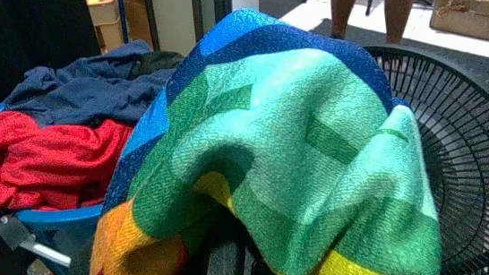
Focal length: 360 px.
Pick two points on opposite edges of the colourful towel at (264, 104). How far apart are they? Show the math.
Physical size ~ 5.1 cm
Edges: (264, 14), (264, 261)
Apparent size = 261 - 14 = 247 px
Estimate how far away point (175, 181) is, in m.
0.07
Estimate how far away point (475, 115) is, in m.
0.34
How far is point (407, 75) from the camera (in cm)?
36.8
